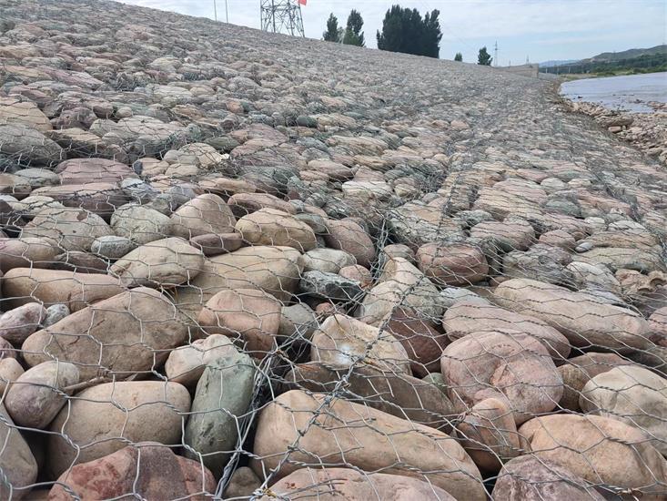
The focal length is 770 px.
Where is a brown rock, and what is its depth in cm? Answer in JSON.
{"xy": [378, 391], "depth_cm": 146.2}
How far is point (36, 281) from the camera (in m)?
1.492
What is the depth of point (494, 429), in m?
1.448
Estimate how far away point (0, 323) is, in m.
1.460
